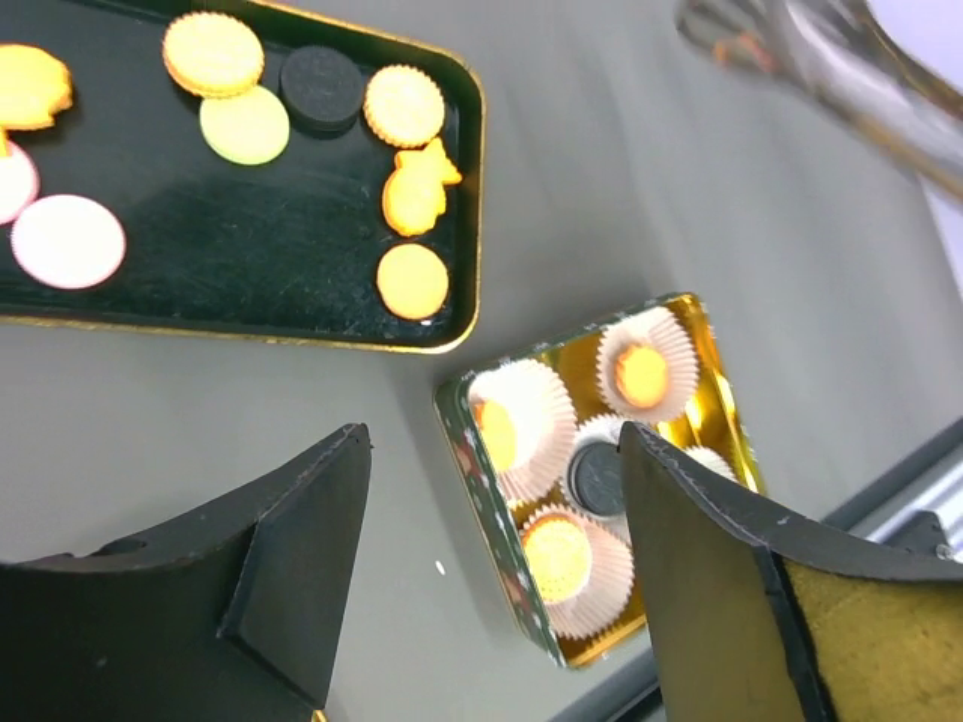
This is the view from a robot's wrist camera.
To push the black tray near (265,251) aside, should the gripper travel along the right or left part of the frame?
left

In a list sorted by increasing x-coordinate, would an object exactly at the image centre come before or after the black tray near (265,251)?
after

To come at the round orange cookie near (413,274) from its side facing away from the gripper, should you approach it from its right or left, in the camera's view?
left

